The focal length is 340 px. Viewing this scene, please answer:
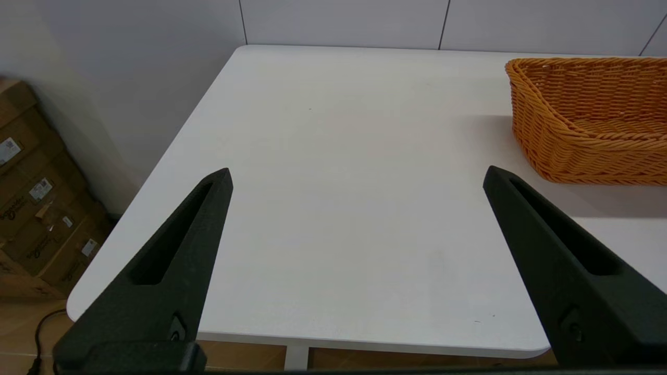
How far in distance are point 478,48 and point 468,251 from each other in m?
0.527

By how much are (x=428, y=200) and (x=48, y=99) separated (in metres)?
0.972

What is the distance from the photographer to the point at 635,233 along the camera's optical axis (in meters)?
0.354

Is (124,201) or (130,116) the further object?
(124,201)

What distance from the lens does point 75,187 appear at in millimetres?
1002

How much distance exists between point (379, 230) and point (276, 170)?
0.151 m

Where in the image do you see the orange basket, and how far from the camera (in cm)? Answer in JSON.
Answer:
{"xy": [594, 117], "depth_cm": 49.8}

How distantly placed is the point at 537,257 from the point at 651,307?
0.026m

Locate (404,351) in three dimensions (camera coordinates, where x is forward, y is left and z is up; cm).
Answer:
(27.1, -5.3, -13.0)

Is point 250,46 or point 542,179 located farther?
point 250,46

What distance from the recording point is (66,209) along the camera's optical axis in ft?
3.189

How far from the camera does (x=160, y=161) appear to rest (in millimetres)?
421

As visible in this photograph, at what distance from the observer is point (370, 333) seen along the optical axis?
273 mm

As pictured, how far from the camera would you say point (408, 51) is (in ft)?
2.226

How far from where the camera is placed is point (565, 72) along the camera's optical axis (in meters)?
0.461

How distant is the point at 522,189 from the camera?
104mm

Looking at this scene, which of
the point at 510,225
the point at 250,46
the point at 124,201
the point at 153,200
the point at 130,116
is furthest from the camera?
the point at 124,201

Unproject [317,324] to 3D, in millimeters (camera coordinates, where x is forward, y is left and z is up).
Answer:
(278, 18, -110)
